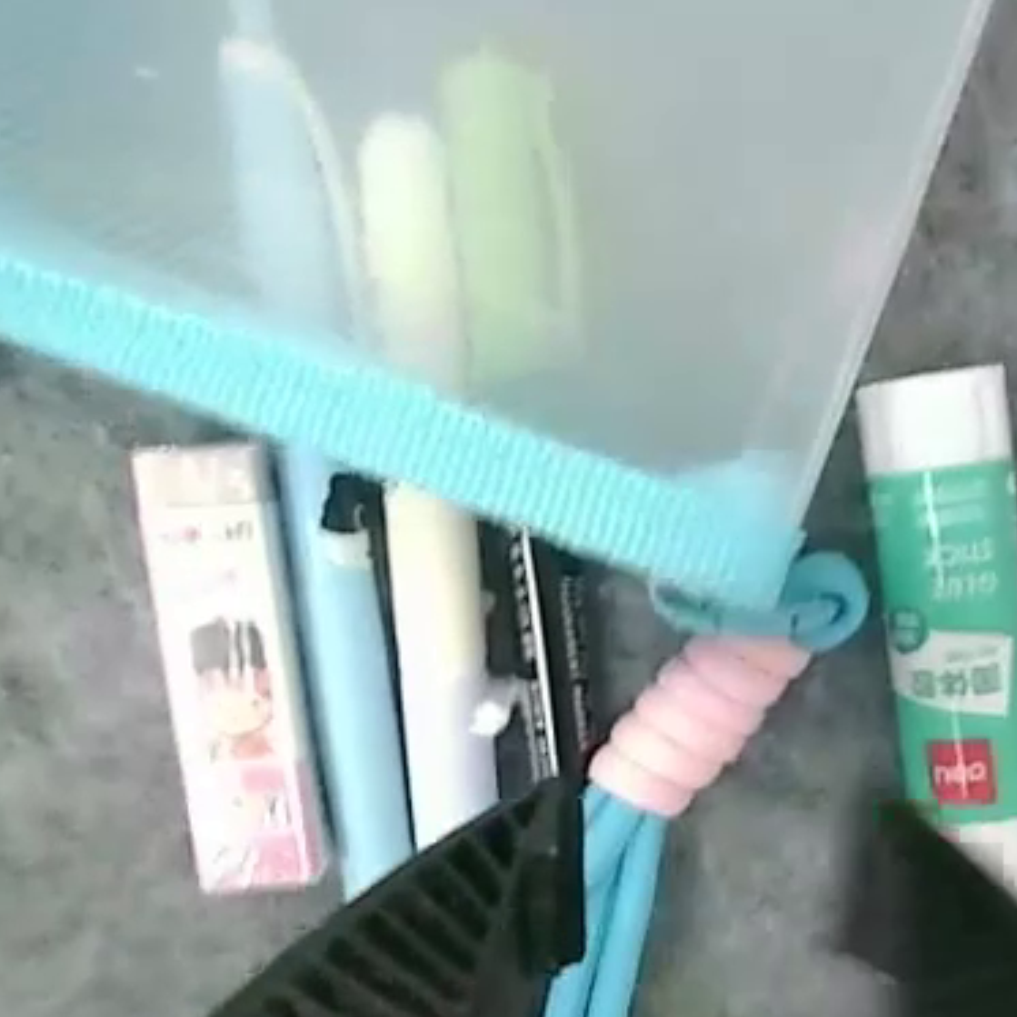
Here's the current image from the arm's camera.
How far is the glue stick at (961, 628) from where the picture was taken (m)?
From the lens, the glue stick at (961, 628) is about 0.171 meters away.

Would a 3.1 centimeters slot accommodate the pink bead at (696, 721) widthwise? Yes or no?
Yes

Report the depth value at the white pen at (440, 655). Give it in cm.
The white pen at (440, 655) has a depth from the camera of 17.5 centimeters.

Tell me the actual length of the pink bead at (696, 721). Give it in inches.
Taking its longest dimension, the pink bead at (696, 721) measures about 1.2 inches.

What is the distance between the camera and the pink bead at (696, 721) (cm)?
Seen from the camera, the pink bead at (696, 721) lies at a depth of 17.0 centimeters.

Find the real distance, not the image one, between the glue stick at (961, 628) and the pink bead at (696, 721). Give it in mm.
The distance separating the glue stick at (961, 628) and the pink bead at (696, 721) is roughly 39 millimeters.

